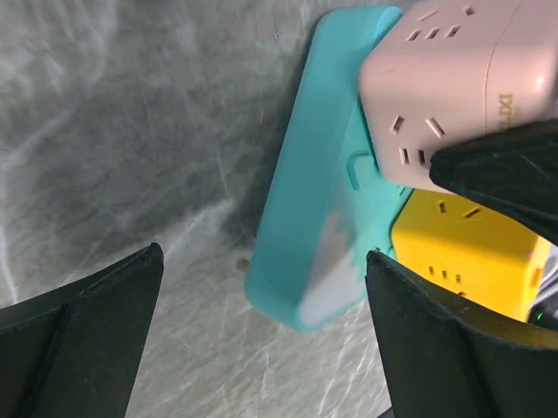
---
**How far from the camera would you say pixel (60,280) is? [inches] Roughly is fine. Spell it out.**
six inches

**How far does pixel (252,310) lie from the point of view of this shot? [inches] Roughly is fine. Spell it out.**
nine inches

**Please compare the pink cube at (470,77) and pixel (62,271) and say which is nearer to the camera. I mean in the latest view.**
the pink cube at (470,77)

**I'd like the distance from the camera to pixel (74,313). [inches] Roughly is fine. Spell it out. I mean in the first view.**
three inches

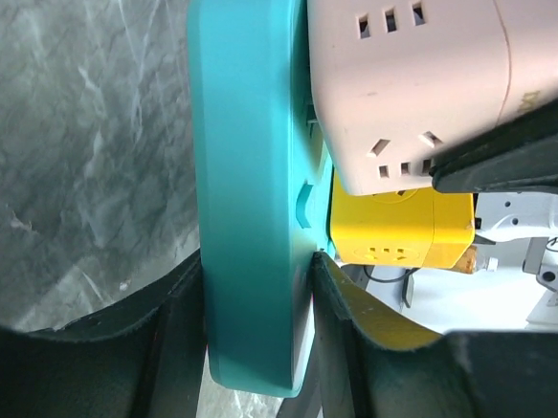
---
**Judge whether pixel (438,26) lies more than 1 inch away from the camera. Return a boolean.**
true

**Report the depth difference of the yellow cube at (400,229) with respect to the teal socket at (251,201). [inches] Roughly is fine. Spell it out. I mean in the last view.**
two inches

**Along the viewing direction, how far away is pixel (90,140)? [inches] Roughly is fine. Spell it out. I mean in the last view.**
six inches

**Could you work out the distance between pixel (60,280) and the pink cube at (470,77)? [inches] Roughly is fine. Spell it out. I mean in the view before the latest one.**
six inches

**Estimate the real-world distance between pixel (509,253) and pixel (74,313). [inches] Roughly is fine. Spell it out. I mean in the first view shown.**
six inches

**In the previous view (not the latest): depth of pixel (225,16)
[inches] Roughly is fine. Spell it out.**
six inches

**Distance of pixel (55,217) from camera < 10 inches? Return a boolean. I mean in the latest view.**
true

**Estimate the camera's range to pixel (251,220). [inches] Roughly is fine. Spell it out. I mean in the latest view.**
four inches

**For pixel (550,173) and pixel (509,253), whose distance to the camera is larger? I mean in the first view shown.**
pixel (509,253)

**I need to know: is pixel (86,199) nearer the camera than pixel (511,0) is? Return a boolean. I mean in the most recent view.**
false

